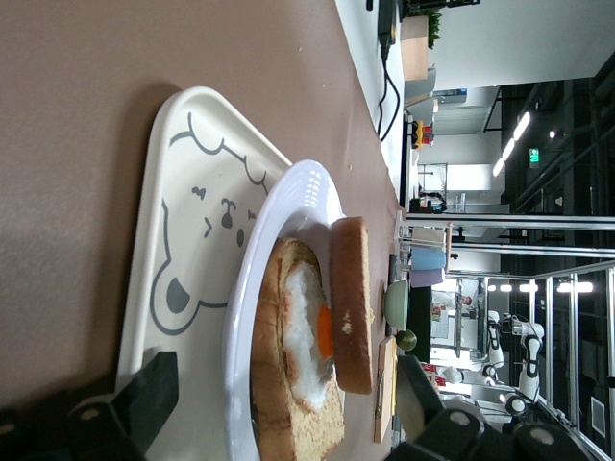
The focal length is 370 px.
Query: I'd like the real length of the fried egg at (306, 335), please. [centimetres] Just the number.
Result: 8.0
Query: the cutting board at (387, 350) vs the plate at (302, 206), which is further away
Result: cutting board
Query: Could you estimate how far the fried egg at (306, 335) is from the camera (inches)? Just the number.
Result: 8.1
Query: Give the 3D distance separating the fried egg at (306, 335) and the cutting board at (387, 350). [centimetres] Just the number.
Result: 85.1
